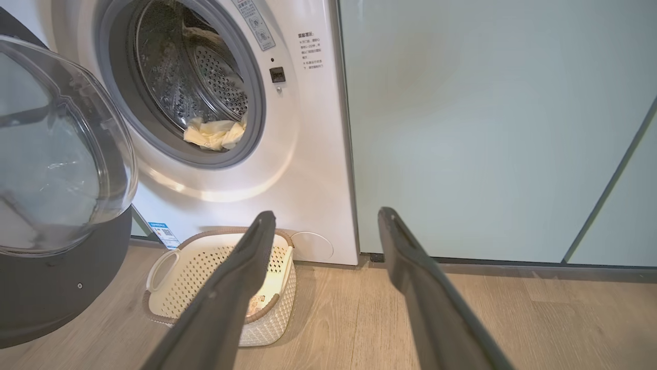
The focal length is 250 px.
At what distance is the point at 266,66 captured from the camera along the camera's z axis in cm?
39.1

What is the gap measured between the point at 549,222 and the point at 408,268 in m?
0.535

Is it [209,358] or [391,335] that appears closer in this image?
[209,358]

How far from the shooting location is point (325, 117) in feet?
1.329

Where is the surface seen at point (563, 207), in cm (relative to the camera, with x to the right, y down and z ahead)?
(41.4, 4.1, 42.4)

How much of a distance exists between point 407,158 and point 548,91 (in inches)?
8.15

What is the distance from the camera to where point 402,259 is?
78 millimetres

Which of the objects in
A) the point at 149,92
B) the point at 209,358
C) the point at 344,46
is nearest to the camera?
the point at 209,358

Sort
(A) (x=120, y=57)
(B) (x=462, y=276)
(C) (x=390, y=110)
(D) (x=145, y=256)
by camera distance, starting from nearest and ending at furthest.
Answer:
1. (C) (x=390, y=110)
2. (A) (x=120, y=57)
3. (B) (x=462, y=276)
4. (D) (x=145, y=256)

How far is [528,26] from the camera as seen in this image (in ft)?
0.946

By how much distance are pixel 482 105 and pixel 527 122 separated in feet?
0.235

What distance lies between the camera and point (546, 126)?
1.153 feet

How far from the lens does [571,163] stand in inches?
14.83

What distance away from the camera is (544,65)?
30.8 cm

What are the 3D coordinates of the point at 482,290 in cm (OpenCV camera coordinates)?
(35.6, 24.3, 56.6)

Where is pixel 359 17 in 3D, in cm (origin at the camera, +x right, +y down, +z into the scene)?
(4.0, -21.1, 31.4)

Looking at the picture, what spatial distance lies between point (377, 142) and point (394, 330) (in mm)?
390

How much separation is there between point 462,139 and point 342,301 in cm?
43.1

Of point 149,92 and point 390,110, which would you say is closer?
point 390,110

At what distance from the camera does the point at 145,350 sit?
0.562 meters

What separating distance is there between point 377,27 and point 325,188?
281 mm

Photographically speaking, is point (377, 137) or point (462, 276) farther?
point (462, 276)

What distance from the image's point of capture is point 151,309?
1.570 feet
